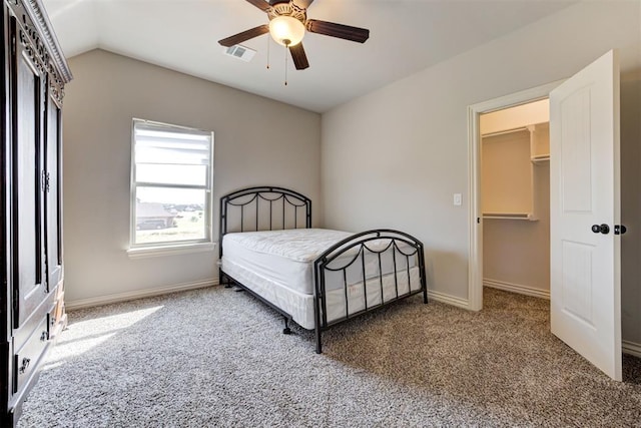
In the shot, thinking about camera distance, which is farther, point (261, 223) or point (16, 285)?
point (261, 223)

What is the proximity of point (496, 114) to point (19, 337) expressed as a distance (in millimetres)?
4613

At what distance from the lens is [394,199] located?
137 inches

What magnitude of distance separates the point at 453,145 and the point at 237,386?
2849mm

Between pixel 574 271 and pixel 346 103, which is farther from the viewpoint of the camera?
pixel 346 103

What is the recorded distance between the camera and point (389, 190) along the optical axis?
140 inches

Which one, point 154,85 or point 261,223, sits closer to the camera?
point 154,85

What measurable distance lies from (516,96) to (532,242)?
1.78 m

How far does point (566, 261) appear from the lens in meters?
2.08

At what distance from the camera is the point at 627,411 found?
1.38 metres

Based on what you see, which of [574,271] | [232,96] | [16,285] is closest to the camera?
[16,285]

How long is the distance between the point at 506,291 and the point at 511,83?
2379 mm

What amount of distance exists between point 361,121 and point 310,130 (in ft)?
3.18

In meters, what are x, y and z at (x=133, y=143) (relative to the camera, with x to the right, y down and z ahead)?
(-2.07, -0.78, 3.04)

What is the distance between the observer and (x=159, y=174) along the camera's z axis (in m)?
3.22

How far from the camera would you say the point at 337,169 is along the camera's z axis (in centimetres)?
436

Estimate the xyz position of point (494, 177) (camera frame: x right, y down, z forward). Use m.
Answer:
(2.27, -0.47, 3.59)

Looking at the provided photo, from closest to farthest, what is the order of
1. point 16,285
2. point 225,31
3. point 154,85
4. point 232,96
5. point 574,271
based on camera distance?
point 16,285
point 574,271
point 225,31
point 154,85
point 232,96

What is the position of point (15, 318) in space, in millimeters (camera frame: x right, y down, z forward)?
(-1223, 418, 1104)

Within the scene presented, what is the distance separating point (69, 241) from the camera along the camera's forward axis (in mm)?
2695

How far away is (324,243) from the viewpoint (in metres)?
2.66

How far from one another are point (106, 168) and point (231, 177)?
4.38 feet

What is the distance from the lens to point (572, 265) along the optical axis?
2.02 metres
